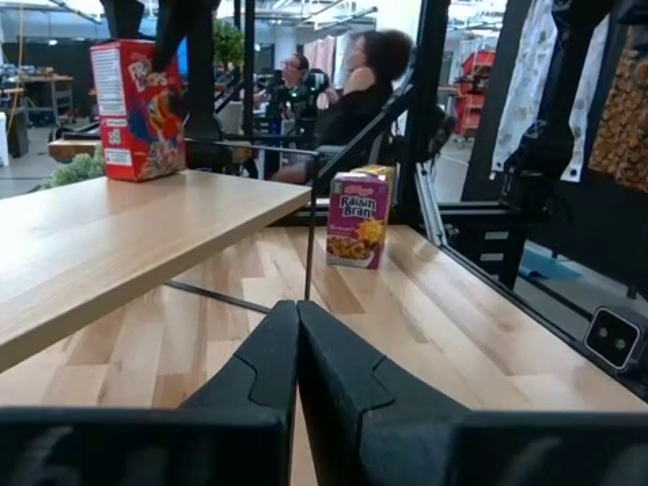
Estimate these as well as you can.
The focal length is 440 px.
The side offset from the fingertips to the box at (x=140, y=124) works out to 11.8cm left.
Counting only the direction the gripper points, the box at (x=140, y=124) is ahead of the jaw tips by 31.1cm.
